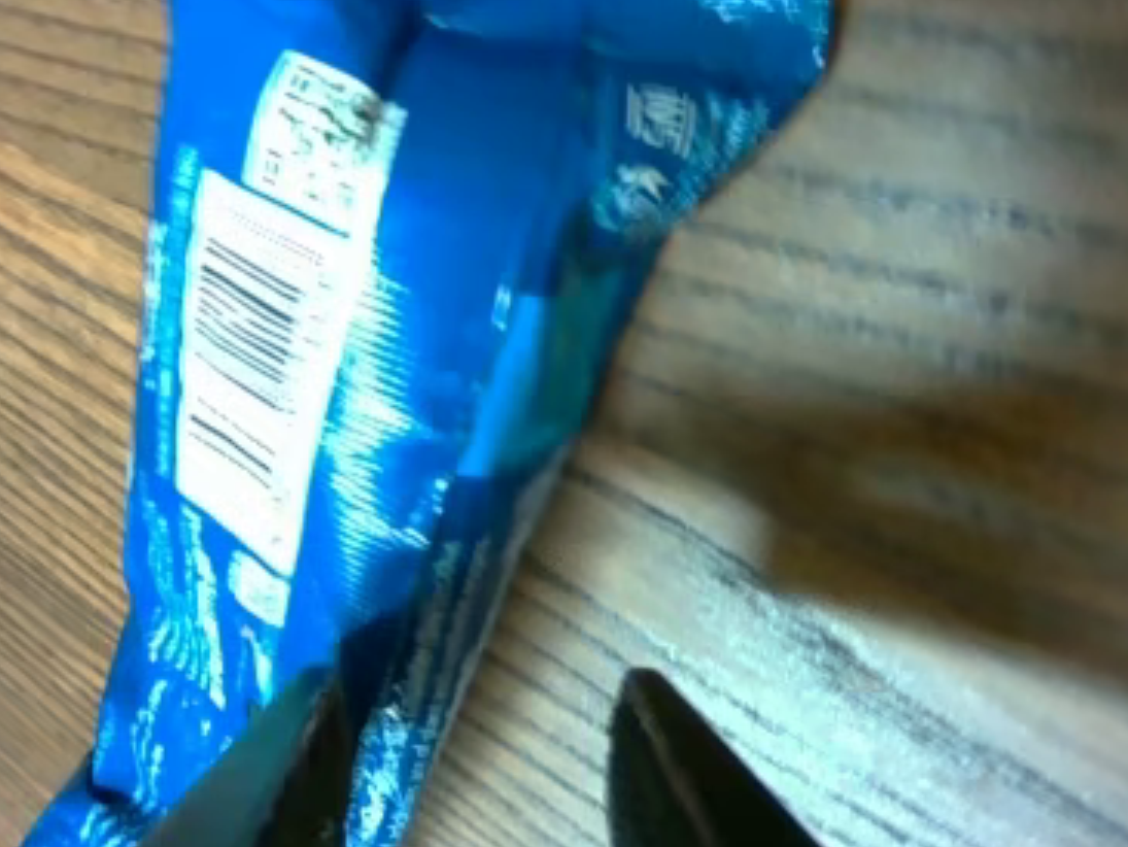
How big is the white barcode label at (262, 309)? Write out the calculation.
Real span ≈ 5.3 cm
Endpoints: (212, 514), (322, 66)
Span in the image = √((322 - 212)² + (514 - 66)²) = 461 px
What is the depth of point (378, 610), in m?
0.106
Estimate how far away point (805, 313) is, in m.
0.100
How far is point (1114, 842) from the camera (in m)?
0.096
